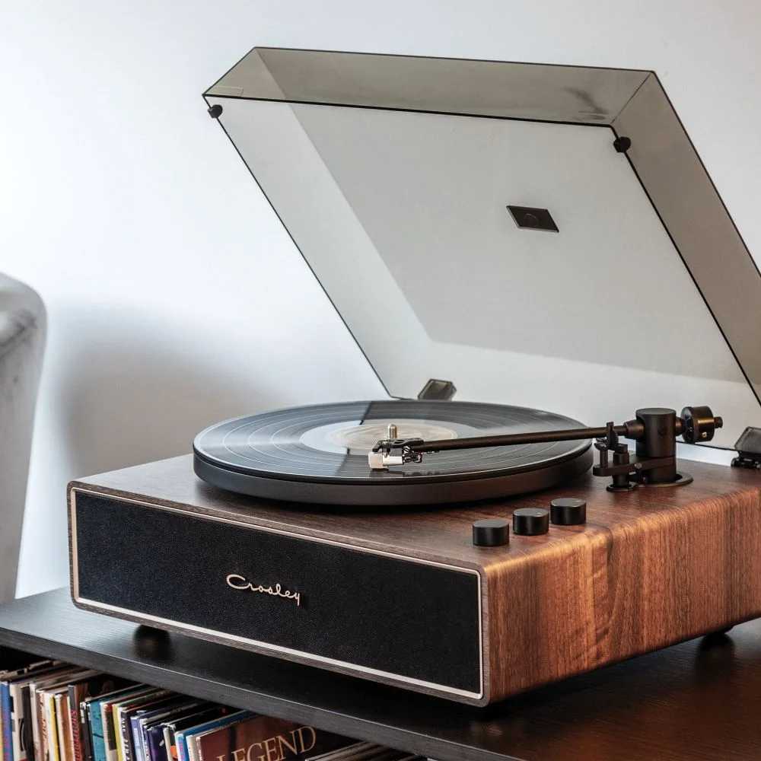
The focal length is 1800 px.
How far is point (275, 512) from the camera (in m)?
1.276
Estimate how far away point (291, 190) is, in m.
1.583
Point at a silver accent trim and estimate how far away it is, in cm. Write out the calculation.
Location: (266, 644)
Edge pixels: (71, 541), (482, 657)
Apparent size = sqrt((482 - 71)**2 + (657 - 541)**2) = 427 px
True size ~ 30.2 cm
Distance from the camera = focal length * true size / apparent size = 1800 * 30.2 / 427 = 127.3 cm
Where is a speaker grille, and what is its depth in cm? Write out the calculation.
Location: (288, 614)
Edge pixels: (74, 544), (479, 641)
Apparent size = sqrt((479 - 74)**2 + (641 - 544)**2) = 416 px
True size ~ 29.2 cm
Distance from the camera = focal length * true size / apparent size = 1800 * 29.2 / 416 = 126.3 cm
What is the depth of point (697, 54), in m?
1.564
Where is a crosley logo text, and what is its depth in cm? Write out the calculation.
Location: (262, 588)
Edge pixels: (227, 579), (300, 598)
Apparent size = sqrt((300 - 227)**2 + (598 - 579)**2) = 75 px
True size ~ 5.4 cm
Distance from the camera = focal length * true size / apparent size = 1800 * 5.4 / 75 = 129.6 cm
